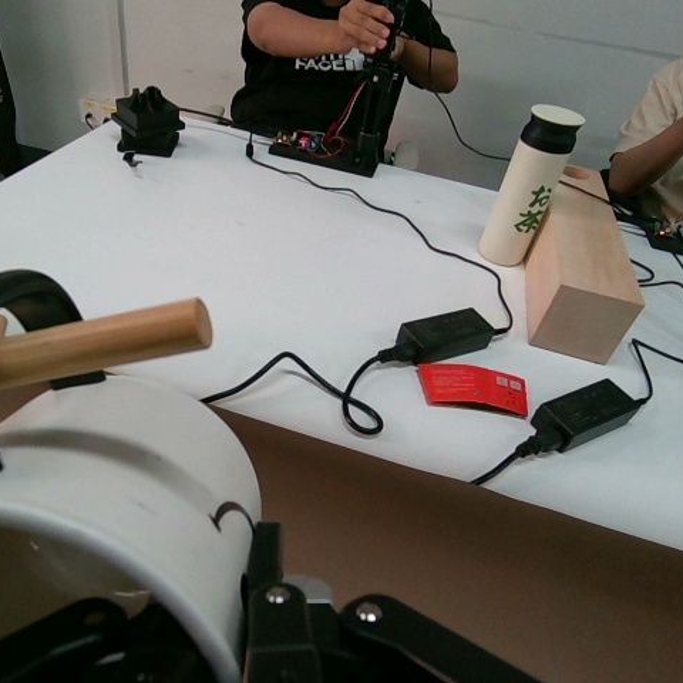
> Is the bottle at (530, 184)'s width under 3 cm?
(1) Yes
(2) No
(2)
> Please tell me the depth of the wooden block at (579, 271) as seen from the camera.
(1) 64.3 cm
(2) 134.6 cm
(1)
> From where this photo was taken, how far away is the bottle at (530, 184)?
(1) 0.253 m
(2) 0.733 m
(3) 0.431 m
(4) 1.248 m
(2)
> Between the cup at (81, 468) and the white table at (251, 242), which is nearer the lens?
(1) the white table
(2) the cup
(2)
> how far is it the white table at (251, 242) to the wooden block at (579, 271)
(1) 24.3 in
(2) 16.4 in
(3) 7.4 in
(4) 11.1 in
(2)
